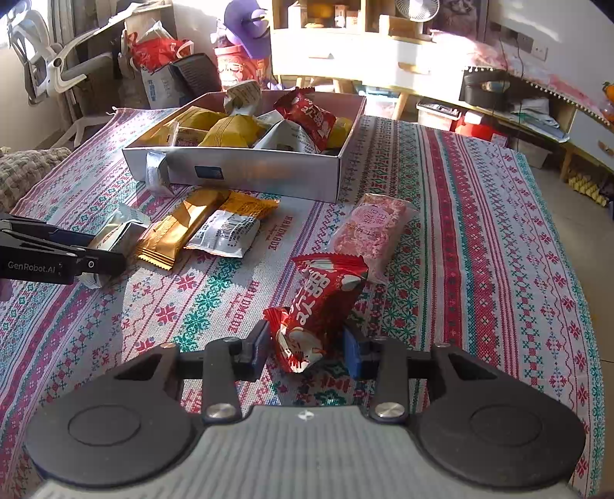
Say the depth of the spot at pixel column 174, row 239. Use a full sentence.
The depth of the spot at pixel column 174, row 239 is 0.206 meters.
Compute the depth of the spot at pixel column 451, row 76 in camera coordinates. Use a full sentence.
The z-distance from the camera to the spot at pixel column 451, row 76 is 0.812 meters.
Compute the depth of the spot at pixel column 277, row 242 in camera coordinates. Use a full sentence.
From where the picture was taken, the spot at pixel column 277, row 242 is about 0.215 meters away.
Give me the depth of the spot at pixel column 495, row 377. Use a full sentence.
The estimated depth of the spot at pixel column 495, row 377 from the camera is 0.062 meters.
